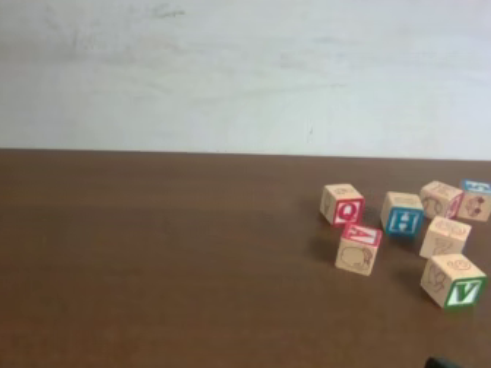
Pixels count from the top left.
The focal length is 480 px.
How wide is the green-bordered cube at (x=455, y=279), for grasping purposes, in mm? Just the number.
48

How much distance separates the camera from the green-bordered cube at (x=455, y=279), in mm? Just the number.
354

